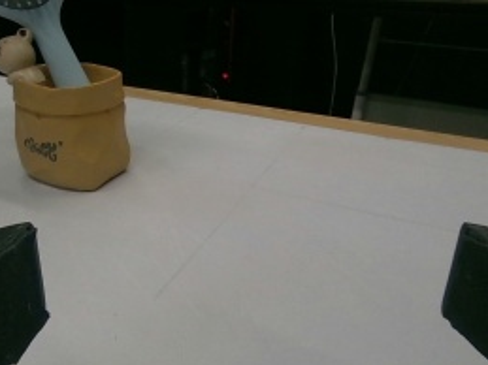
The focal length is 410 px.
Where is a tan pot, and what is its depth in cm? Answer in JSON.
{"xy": [72, 140], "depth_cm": 27.9}
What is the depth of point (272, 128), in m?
0.41
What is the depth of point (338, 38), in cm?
153.3
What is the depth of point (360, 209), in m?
0.28
